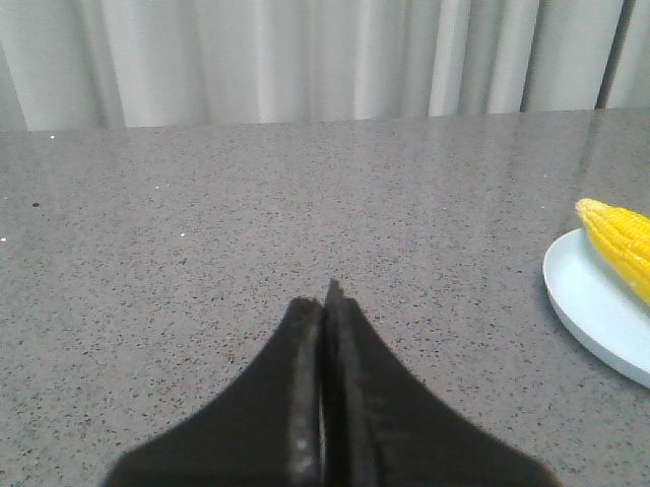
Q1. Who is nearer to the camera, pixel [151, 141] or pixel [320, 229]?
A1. It looks like pixel [320, 229] is nearer.

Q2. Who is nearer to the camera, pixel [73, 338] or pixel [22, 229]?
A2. It looks like pixel [73, 338] is nearer.

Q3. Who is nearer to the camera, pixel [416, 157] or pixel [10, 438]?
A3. It looks like pixel [10, 438] is nearer.

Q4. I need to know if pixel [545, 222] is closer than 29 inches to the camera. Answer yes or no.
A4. yes

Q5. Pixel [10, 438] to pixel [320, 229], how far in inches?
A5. Looks like 10.5 inches.

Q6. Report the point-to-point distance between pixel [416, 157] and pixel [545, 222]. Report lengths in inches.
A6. Just about 6.8 inches.

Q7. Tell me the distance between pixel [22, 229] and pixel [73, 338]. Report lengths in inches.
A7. Roughly 6.7 inches.

